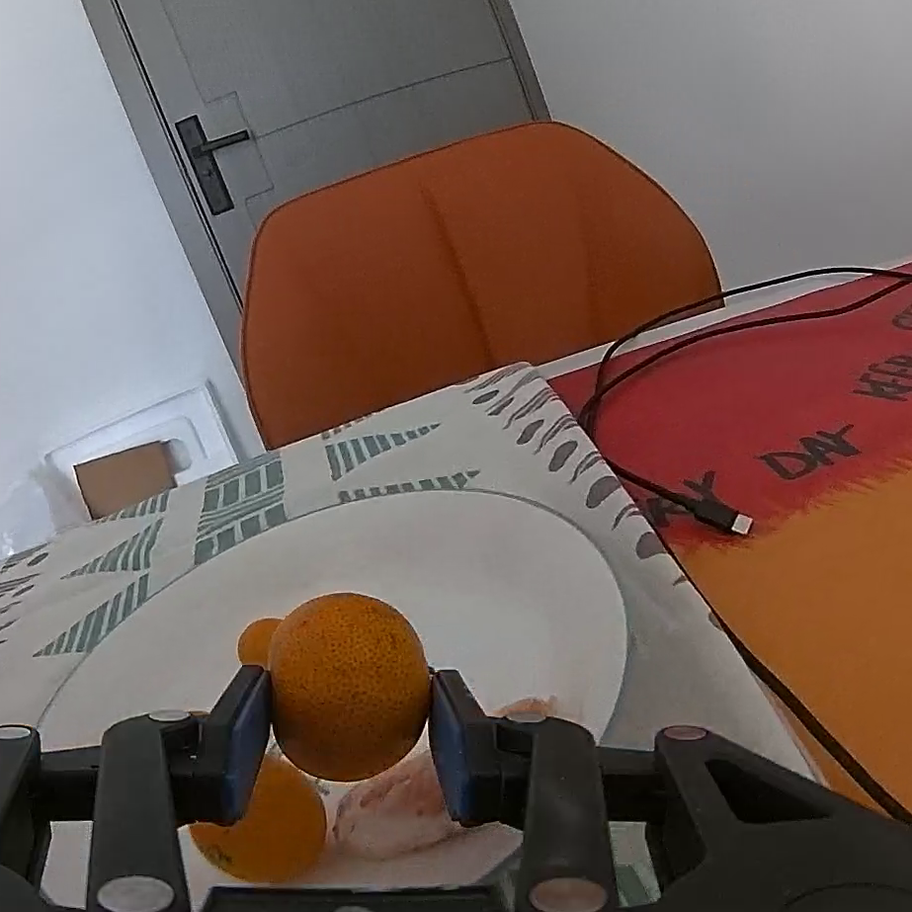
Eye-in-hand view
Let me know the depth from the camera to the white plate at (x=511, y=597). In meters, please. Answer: 0.242 meters.
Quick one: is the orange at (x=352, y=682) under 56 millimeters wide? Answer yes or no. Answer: Yes.
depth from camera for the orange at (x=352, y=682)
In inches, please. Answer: 4.7 inches.
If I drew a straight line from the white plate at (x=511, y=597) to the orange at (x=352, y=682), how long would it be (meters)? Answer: 0.132 meters.
